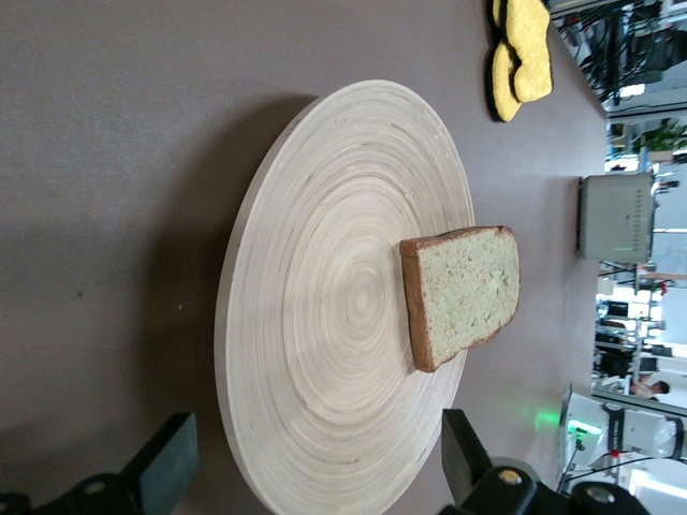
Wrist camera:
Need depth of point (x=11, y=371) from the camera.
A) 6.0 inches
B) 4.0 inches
A
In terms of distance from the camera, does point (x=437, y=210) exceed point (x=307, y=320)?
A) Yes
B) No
A
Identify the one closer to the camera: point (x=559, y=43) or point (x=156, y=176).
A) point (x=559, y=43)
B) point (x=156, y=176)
B
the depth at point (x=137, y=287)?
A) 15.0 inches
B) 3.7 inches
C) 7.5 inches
C
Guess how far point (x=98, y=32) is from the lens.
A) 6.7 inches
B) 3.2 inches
A
